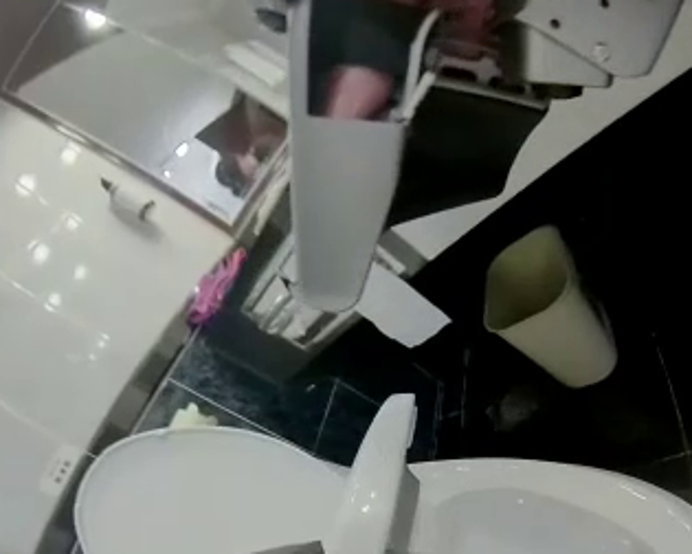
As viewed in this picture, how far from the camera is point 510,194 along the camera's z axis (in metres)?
0.392

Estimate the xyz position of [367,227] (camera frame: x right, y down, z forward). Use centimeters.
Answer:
(0.7, -1.6, 11.2)

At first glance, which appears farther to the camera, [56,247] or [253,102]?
[253,102]

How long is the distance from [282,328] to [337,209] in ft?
1.878

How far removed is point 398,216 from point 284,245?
0.402 m

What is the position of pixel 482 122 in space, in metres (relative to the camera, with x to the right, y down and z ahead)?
(0.054, -0.065, 0.133)

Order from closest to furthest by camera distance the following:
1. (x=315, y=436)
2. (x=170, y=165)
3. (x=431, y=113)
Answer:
(x=431, y=113) < (x=315, y=436) < (x=170, y=165)

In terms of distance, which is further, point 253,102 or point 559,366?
point 253,102

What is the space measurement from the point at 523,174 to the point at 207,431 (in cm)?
56.3

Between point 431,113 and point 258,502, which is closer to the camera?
point 431,113

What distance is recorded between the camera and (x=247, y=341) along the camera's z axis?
72.2cm

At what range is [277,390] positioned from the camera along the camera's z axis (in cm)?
79.5

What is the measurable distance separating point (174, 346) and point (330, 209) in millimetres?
746

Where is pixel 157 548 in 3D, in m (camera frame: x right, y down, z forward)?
(-0.275, 0.358, 0.324)

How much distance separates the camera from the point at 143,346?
0.681 m

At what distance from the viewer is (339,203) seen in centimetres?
10.8

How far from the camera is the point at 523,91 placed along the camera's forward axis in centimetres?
12.6

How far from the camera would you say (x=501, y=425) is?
81.1 cm

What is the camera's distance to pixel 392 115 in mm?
93

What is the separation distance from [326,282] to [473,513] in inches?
15.27

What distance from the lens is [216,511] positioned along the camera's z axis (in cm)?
38.9

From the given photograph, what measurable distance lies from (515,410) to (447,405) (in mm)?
284

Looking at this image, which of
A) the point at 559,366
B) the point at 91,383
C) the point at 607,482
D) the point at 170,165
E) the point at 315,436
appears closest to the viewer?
the point at 607,482
